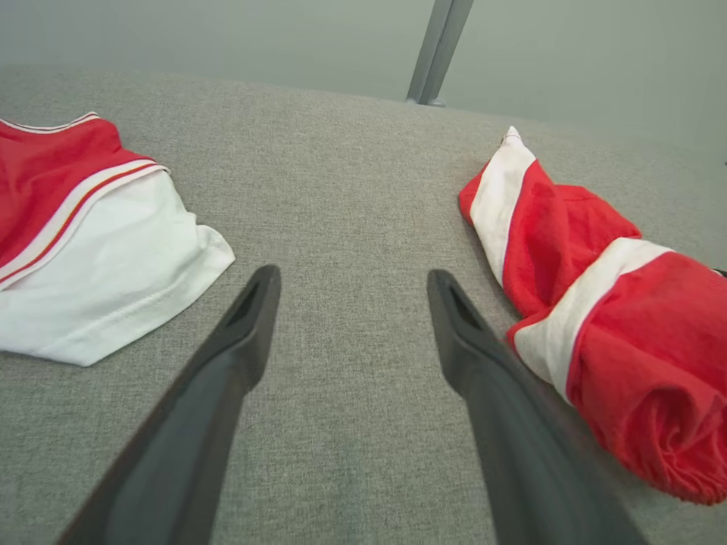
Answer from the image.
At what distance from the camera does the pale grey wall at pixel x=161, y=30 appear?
Roughly 19.2in.
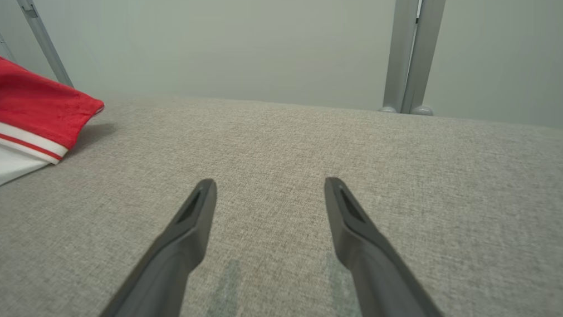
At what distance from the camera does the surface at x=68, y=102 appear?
Roughly 8.4in.
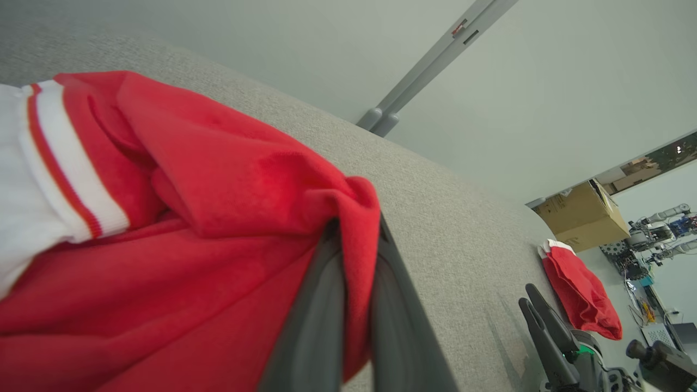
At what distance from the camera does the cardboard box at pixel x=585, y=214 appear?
Roughly 41.2in.
